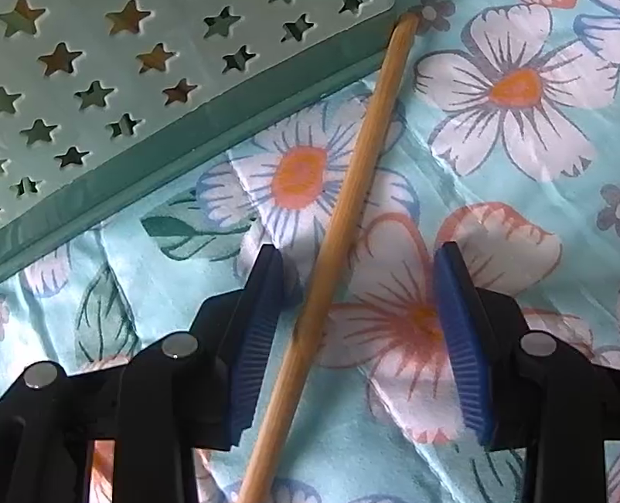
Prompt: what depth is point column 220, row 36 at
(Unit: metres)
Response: 0.109 m.

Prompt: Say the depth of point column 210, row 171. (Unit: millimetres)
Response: 142 mm.

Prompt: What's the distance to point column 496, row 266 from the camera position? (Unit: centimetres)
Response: 11.9 cm.

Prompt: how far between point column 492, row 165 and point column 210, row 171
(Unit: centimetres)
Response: 8.3 cm.

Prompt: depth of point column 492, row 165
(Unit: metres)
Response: 0.125 m.

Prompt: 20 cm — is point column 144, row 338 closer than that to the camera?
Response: Yes.

